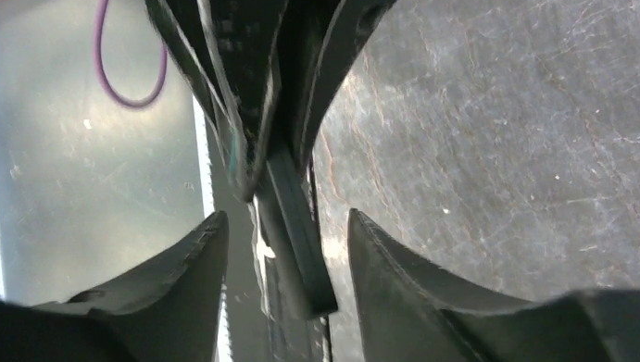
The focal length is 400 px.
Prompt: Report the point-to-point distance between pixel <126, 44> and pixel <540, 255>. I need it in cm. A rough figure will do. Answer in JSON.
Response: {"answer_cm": 50}

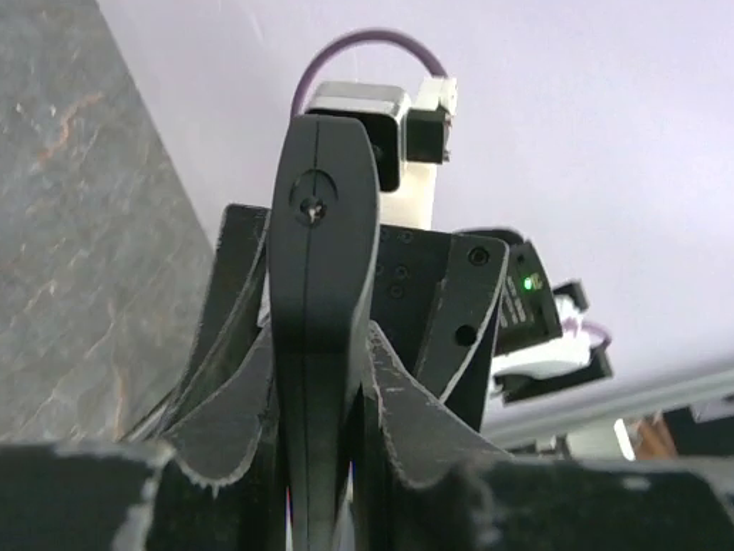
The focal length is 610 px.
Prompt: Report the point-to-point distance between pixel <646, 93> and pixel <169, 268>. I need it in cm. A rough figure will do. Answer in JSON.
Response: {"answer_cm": 61}

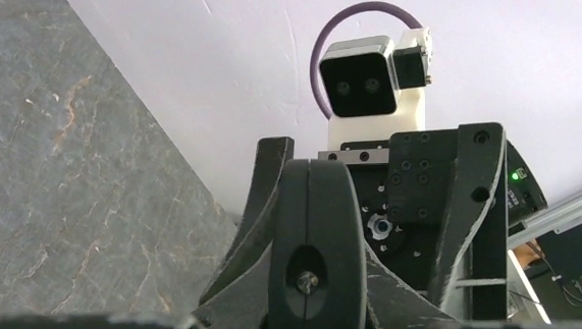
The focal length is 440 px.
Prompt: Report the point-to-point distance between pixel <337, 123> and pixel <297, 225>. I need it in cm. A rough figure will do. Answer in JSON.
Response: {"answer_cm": 22}

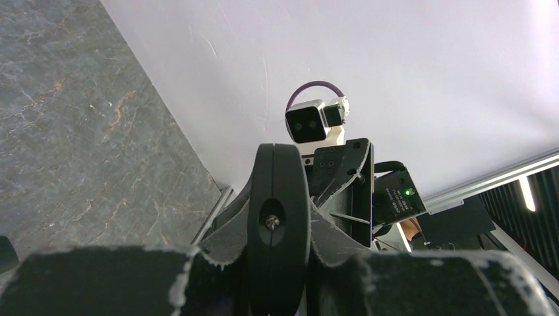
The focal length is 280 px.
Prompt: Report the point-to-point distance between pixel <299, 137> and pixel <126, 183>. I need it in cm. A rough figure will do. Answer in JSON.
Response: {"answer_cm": 35}

